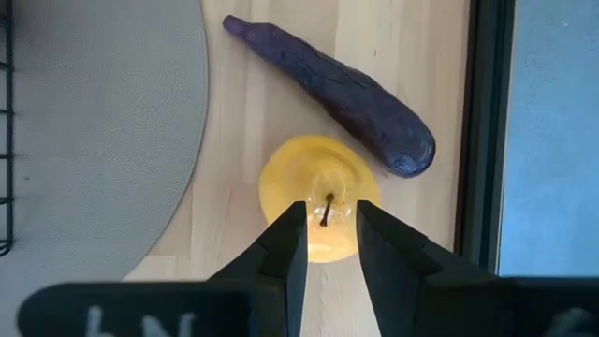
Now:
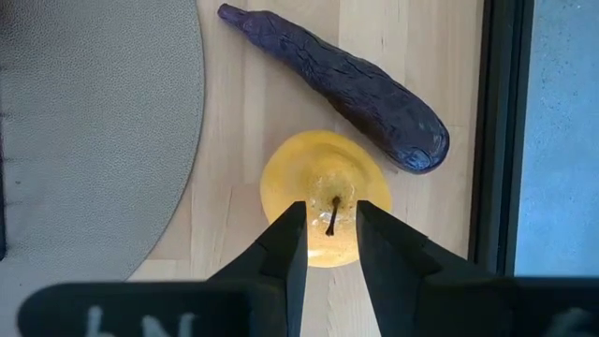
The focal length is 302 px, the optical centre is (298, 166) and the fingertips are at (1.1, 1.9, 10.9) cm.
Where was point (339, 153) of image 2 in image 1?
[333, 156]
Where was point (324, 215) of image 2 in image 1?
[318, 211]
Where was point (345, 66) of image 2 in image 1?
[341, 77]
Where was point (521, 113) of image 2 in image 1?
[503, 118]
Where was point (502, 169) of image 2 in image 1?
[485, 174]
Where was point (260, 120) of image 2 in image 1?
[260, 124]
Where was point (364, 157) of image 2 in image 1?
[357, 161]
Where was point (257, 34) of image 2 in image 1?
[260, 44]
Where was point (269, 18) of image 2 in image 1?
[271, 30]
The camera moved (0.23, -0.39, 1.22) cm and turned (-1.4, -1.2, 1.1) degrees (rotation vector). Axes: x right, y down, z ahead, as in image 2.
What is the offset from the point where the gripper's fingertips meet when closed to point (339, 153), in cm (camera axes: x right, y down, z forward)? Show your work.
In image 1: (333, 156)
Lens distortion: small
Corrected for the turn = (333, 156) rotated by (1.4, 1.2, -1.1) degrees = (339, 148)
Parallax in y = 148 - 153 = -5 px, too small to triangulate
Depth ≈ 14.2 cm
Right of the camera = (x - centre x) · depth / focal length = (339 - 298) · 14.2 / 302 = 1.9 cm
Down from the camera = (y - centre y) · depth / focal length = (153 - 166) · 14.2 / 302 = -0.6 cm
From the fingertips = (right, down, depth) - fingertips = (1.9, -0.6, 14.2) - (1.1, 1.9, 10.9) = (0.8, -2.5, 3.3) cm
If I closed now, would that point be between the fingertips? no
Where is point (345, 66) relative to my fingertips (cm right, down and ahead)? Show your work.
In image 1: (341, 77)
Lens distortion: small
Corrected for the turn = (341, 77) rotated by (1.4, 1.2, -1.1) degrees = (346, 68)
Parallax in y = 68 - 66 = 2 px, too small to triangulate
Depth ≈ 17.3 cm
Right of the camera = (x - centre x) · depth / focal length = (345 - 298) · 17.3 / 302 = 2.7 cm
Down from the camera = (y - centre y) · depth / focal length = (66 - 166) · 17.3 / 302 = -5.7 cm
From the fingertips = (right, down, depth) - fingertips = (2.7, -5.7, 17.3) - (1.1, 1.9, 10.9) = (1.6, -7.6, 6.4) cm
If I closed now, would that point be between the fingertips? no
